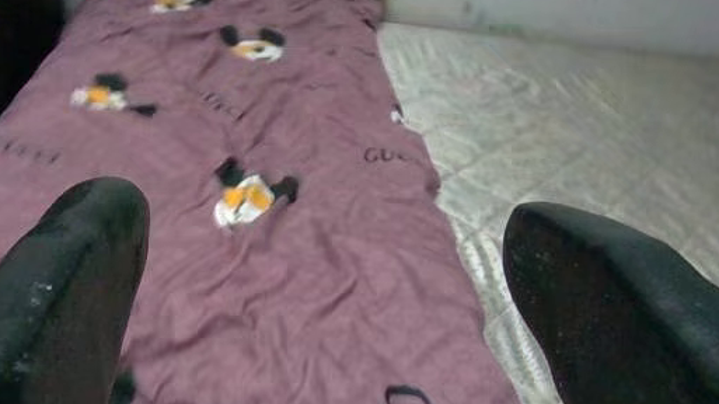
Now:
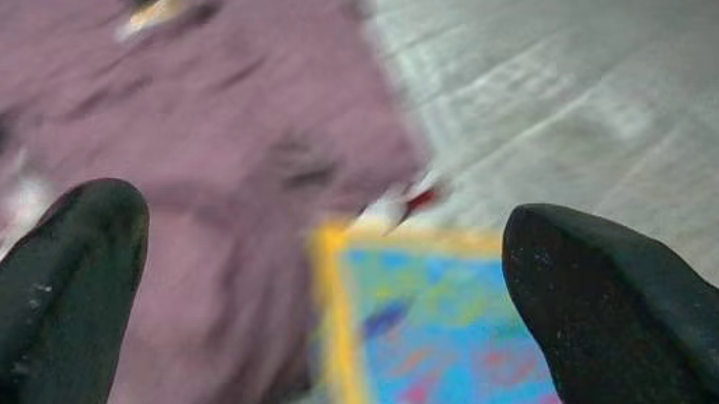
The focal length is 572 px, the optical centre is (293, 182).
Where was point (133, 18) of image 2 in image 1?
[228, 195]
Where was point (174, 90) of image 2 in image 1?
[280, 312]
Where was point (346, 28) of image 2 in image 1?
[428, 211]
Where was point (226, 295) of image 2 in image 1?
out of view
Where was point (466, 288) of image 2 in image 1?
out of view
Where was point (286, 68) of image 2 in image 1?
[381, 278]
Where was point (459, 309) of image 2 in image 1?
out of view
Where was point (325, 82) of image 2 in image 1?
[421, 299]
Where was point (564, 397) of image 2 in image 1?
on the gripper
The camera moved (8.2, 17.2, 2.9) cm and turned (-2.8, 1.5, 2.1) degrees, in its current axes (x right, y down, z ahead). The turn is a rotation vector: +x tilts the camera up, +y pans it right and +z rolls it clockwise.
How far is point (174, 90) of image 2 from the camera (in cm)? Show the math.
In image 1: (280, 312)
Lens distortion: small
With the camera's turn undone = (280, 312) rotated by (2.8, -1.5, -2.1) degrees = (269, 284)
Parallax in y = 284 - 90 = 194 px
Pixels from centre = 284 - 182 = 102 px
Depth = (focal length * move down - pixels from centre * move ahead) / parallax = (572 * 17.2 - 102 * 2.9) / 194 = (9838.4 - 295.8) / 194 = 9542.6 / 194 = 49.2 cm
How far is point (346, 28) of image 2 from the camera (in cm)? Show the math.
In image 1: (428, 211)
Lens distortion: small
With the camera's turn undone = (428, 211) rotated by (2.8, -1.5, -2.1) degrees = (413, 178)
Parallax in y = 178 - 28 = 150 px
Pixels from centre = 178 - 182 = -4 px
Depth = (focal length * move down - pixels from centre * move ahead) / parallax = (572 * 17.2 - (-4) * 2.9) / 150 = (9838.4 - (-11.6)) / 150 = 9850 / 150 = 65.7 cm
